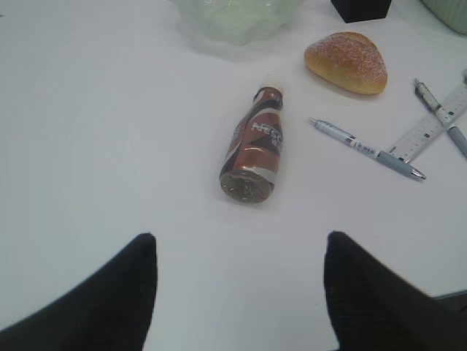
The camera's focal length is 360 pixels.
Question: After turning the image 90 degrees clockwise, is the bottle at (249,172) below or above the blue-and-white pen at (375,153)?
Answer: Above

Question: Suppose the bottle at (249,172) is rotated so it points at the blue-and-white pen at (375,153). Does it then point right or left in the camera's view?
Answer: Right

